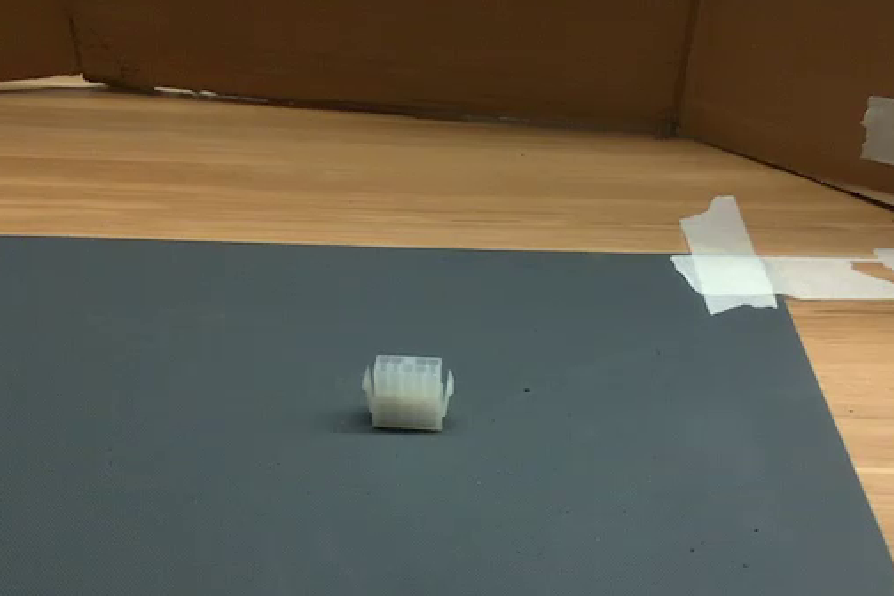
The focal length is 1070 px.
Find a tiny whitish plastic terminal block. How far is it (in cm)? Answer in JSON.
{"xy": [408, 398], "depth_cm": 36.7}
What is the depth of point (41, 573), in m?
0.32
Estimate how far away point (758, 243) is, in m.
0.49
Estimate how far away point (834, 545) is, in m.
0.35
